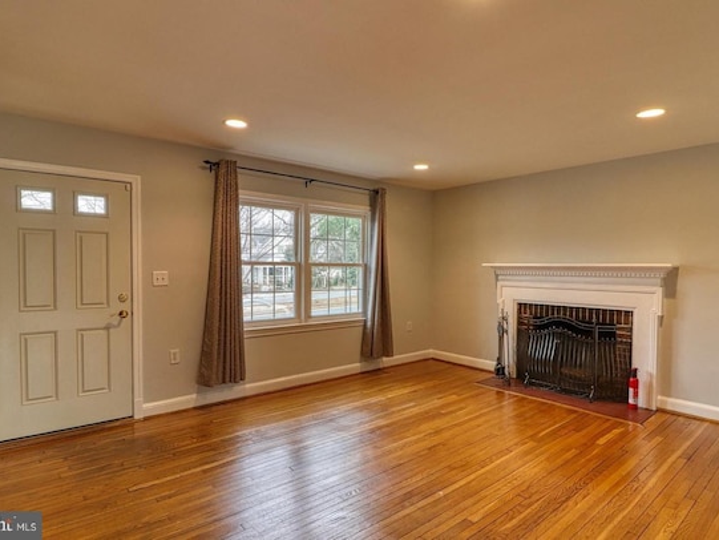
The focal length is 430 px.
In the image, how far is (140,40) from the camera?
210cm

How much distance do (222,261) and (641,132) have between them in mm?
3621

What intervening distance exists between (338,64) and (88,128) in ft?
7.53

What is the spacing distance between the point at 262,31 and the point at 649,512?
10.1 feet

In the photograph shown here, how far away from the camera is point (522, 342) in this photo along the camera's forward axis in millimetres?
4821

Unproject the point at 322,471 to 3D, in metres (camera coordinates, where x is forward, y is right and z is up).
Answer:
(2.74, -0.23, -1.27)

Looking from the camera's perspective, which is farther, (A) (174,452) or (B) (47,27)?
(A) (174,452)

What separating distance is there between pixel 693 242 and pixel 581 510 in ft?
8.68

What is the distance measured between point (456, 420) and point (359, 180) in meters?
2.92

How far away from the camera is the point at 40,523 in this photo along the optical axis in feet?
7.32

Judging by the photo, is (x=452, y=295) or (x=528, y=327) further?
(x=452, y=295)

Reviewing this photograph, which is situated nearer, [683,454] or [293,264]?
[683,454]

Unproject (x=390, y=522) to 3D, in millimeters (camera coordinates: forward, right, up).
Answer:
(2192, 158, -1275)

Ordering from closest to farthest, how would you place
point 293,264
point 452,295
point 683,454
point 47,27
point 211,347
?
point 47,27, point 683,454, point 211,347, point 293,264, point 452,295

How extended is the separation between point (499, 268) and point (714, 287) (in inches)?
79.3

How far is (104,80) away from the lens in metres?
2.56

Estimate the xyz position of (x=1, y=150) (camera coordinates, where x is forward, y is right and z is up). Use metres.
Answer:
(3.15, -2.48, 0.83)

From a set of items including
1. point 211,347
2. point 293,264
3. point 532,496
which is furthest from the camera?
point 293,264

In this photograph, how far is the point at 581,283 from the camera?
428 cm

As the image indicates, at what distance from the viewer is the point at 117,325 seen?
11.9 ft

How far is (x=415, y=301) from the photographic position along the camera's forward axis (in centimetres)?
579

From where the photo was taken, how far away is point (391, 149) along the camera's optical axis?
12.7 ft

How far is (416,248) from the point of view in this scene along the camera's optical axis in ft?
18.9
